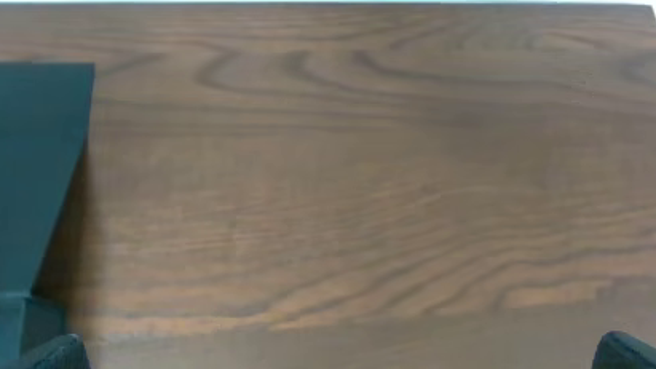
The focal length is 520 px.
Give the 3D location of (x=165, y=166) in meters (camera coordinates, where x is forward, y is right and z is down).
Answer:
(0.508, -0.159, -0.017)

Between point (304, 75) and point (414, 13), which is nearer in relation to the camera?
point (304, 75)

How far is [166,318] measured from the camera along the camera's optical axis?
462 mm

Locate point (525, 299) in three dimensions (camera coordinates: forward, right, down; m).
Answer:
(0.503, 0.194, 0.112)

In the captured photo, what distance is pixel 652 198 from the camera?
55.5 cm

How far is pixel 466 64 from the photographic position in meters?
0.587

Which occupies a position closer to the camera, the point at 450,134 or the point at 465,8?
the point at 450,134

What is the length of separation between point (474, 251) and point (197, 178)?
283mm

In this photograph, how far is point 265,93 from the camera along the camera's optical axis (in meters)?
0.546

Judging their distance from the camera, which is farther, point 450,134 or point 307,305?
point 450,134

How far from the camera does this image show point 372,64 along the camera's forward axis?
0.573 meters

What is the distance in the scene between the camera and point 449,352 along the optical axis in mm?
479

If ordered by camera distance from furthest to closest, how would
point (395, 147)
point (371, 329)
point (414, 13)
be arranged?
point (414, 13), point (395, 147), point (371, 329)

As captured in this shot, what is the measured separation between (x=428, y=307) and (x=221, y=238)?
0.207 metres

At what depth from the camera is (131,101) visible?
0.527 m

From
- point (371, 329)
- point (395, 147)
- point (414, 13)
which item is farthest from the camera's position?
point (414, 13)

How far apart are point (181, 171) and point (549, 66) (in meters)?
0.431

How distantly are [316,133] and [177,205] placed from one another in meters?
0.156

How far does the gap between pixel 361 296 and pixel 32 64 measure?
0.404 metres

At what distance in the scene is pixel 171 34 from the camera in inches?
21.95

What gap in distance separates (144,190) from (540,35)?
0.481 meters

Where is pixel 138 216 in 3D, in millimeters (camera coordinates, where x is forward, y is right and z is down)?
(489, -179, 30)

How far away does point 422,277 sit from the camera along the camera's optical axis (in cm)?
49.9
